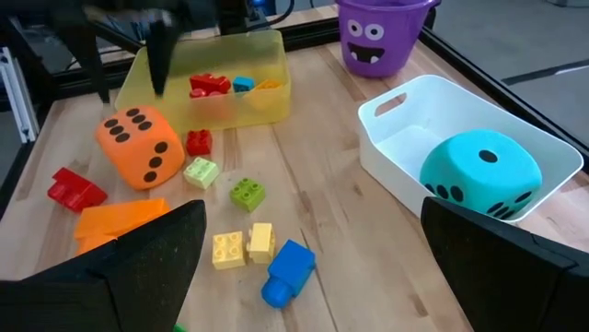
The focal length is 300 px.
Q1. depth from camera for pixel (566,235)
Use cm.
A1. 32.0 cm

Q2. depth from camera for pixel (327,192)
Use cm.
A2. 37.8 cm

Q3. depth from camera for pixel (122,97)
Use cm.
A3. 43.1 cm

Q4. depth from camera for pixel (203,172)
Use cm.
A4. 38.4 cm

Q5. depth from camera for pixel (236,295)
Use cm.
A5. 30.1 cm

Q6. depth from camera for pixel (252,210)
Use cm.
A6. 36.5 cm

